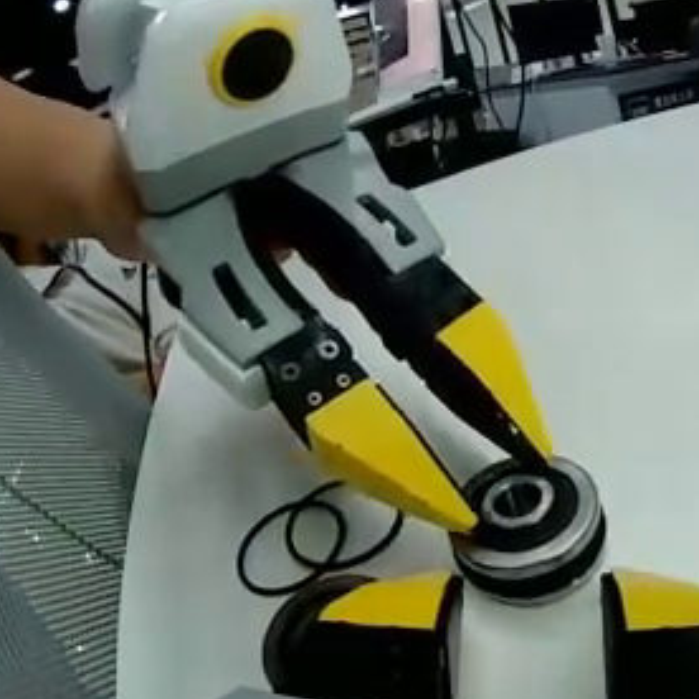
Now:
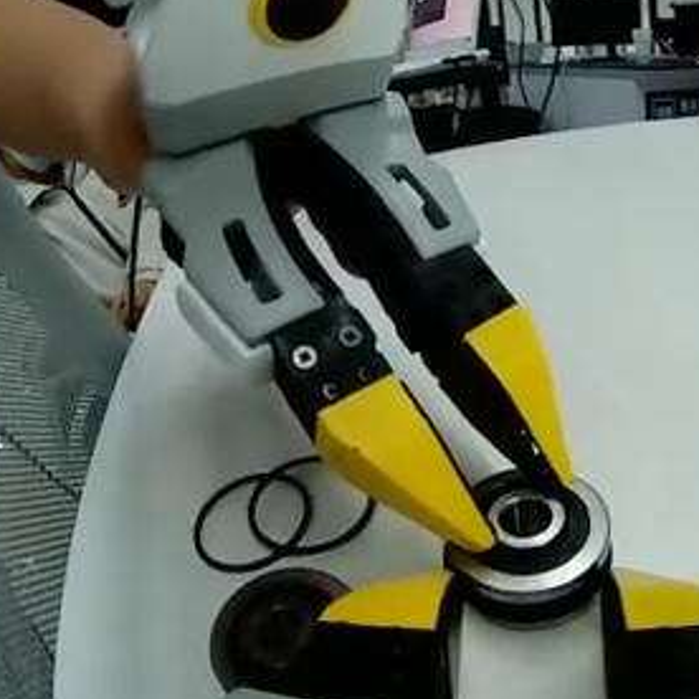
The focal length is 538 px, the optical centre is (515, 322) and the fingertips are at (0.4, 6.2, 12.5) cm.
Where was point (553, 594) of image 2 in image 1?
[548, 566]
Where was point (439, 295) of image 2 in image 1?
[411, 303]
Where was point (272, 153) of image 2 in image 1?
[249, 200]
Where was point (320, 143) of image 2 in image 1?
[293, 186]
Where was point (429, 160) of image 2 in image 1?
[394, 188]
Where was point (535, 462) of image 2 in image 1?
[517, 443]
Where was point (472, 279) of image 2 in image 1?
[439, 285]
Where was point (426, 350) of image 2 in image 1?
[411, 357]
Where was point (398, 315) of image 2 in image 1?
[383, 329]
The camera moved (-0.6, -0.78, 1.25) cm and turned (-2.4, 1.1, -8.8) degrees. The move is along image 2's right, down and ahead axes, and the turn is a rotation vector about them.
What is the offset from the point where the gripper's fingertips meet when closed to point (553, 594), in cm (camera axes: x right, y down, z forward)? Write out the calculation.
In image 1: (548, 566)
Lens distortion: too large to triangulate
Depth ≈ 11.6 cm
Right of the camera ≈ 0.9 cm
Down from the camera ≈ 6.5 cm
Offset = (right, down, depth) - fingertips = (0.9, 6.5, 11.6) - (0.4, 6.2, 12.5) = (0.5, 0.3, -0.9) cm
Between the fingers? yes
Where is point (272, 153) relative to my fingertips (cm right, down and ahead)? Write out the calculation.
In image 1: (249, 200)
Lens distortion: too large to triangulate
Depth ≈ 13.3 cm
Right of the camera ≈ -6.8 cm
Down from the camera ≈ -4.7 cm
Offset = (right, down, depth) - fingertips = (-6.8, -4.7, 13.3) - (0.4, 6.2, 12.5) = (-7.2, -10.9, 0.8) cm
Between the fingers? no
